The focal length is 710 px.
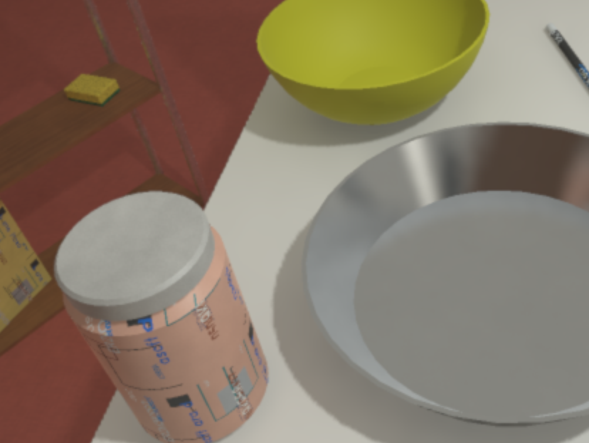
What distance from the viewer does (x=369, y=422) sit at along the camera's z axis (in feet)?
1.310

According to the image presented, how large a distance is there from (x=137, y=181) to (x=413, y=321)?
1403 millimetres

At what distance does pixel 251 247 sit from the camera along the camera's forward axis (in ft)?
1.708

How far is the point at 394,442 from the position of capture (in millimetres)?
387

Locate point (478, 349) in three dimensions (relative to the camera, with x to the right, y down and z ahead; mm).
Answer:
(109, 76, 415)

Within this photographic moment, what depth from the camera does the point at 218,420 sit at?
0.393 meters

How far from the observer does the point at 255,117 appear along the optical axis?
639 millimetres

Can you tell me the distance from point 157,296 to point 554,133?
0.997 ft

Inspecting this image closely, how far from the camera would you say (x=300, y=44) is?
2.123 feet

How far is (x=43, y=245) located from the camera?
164.8 cm

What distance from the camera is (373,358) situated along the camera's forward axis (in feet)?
1.389

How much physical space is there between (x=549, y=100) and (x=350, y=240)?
0.230 meters

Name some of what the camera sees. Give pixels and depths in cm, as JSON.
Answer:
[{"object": "pen", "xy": [579, 67], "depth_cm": 59.4}, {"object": "pan", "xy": [519, 271], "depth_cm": 45.2}, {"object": "jar", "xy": [164, 315], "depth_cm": 33.5}, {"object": "bowl", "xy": [374, 43], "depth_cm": 66.5}]

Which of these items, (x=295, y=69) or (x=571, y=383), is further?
(x=295, y=69)

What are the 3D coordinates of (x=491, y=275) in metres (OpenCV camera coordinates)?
(0.127, 0.035, 0.454)

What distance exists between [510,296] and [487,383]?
0.217ft

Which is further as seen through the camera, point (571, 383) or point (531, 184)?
point (531, 184)
